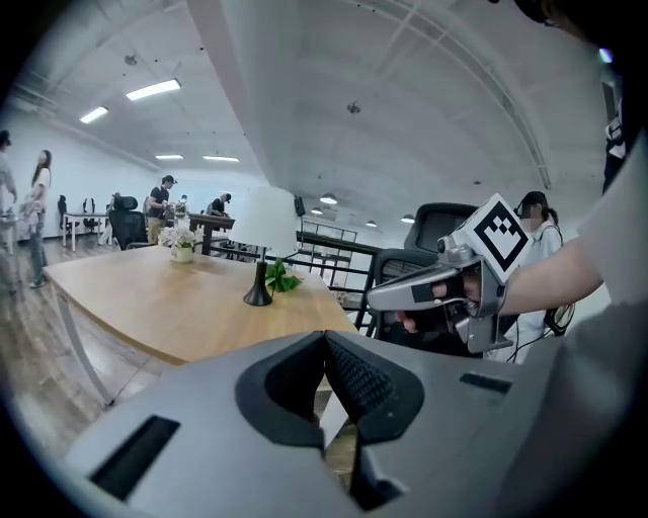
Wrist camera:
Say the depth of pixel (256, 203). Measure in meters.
About 0.401 meters from the camera.
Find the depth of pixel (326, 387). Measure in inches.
The depth is 9.9 inches.
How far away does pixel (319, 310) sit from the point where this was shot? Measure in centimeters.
I'd estimate 54.8 centimeters.
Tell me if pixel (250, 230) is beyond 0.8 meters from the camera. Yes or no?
no
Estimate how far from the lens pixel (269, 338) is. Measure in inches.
13.4 inches or so.
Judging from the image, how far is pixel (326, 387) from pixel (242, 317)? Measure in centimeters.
Somewhere around 29.4 centimeters.
